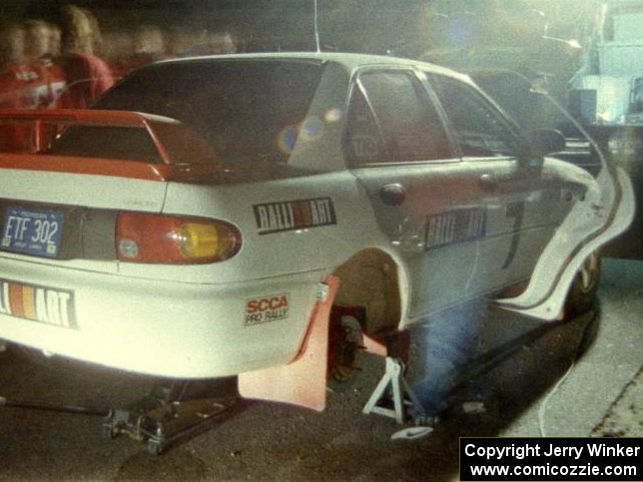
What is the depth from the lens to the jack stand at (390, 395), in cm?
376.8
